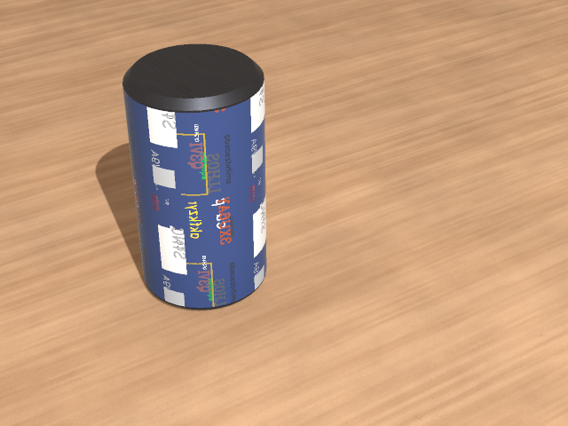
Input: distance from camera to the can near (199,173)? I need it in centimeters.
Output: approximately 41.8 cm
Input: distance from camera to the surface at (286,118)? I need it in centimeters.
Output: approximately 63.9 cm
Input: distance from camera to the surface at (182,178)? I need it in centimeters.
Output: approximately 42.0 cm
Input: distance from camera to the surface at (140,226)? I need it in centimeters.
Output: approximately 45.8 cm
Input: distance from camera to the surface at (115,113)? I need it in centimeters.
Output: approximately 64.5 cm
